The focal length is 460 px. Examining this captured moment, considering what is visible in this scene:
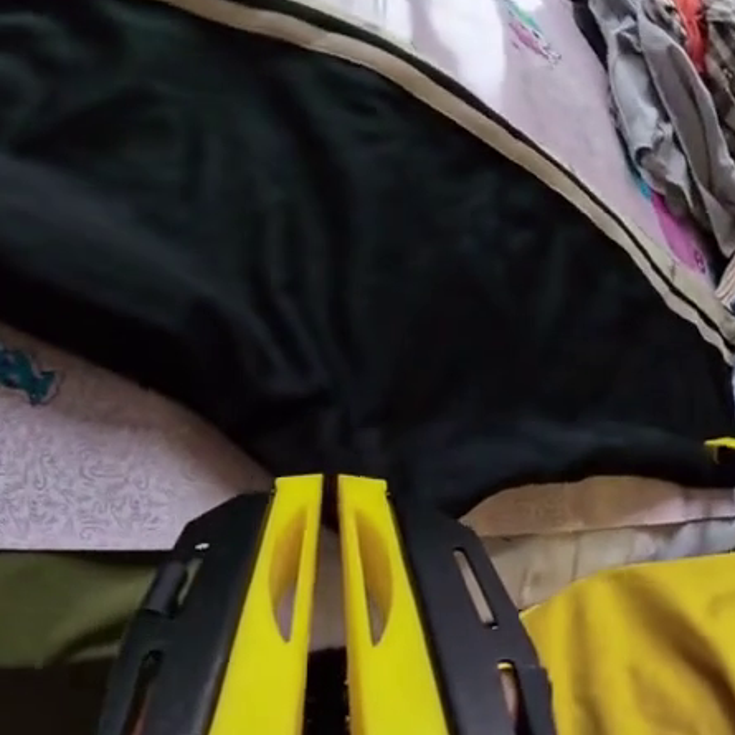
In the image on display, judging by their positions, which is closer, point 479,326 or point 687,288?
point 479,326

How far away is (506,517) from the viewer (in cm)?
31.6

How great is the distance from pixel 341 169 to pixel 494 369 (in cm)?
16.6

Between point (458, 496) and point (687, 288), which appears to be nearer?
point (458, 496)

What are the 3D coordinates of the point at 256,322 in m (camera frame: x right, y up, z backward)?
(-0.057, 0.024, -0.241)

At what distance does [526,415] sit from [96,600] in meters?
0.30

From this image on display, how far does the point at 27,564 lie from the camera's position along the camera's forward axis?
0.562 feet

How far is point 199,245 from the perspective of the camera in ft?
0.79

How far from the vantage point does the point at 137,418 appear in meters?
0.22

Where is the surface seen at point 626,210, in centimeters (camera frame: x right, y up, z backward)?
(33.8, 22.0, -56.5)

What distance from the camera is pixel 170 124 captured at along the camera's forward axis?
25.6cm

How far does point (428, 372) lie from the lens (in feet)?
0.96

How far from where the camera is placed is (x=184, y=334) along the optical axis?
0.21 metres

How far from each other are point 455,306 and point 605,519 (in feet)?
0.80

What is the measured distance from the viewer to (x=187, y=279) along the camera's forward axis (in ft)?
0.72

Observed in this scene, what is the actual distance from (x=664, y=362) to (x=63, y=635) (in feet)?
1.98

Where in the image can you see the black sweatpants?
(208, 197)

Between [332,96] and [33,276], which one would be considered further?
[332,96]
